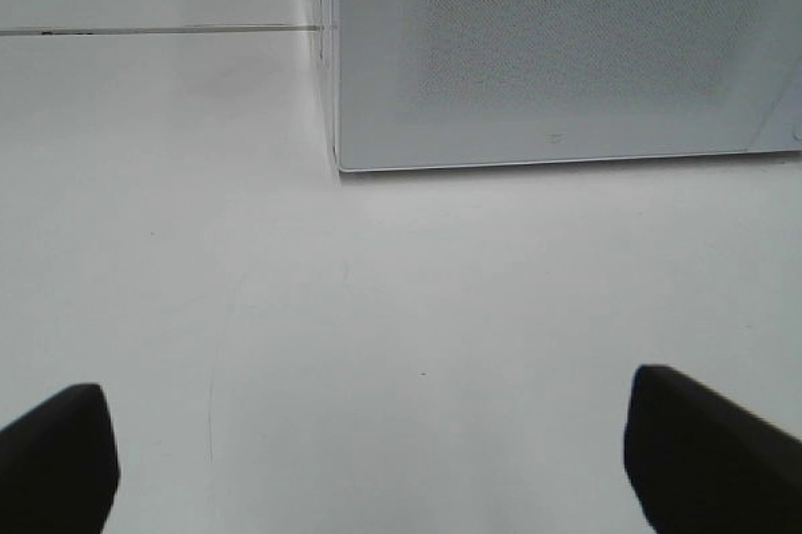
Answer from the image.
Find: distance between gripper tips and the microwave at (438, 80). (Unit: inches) 14.9 inches.
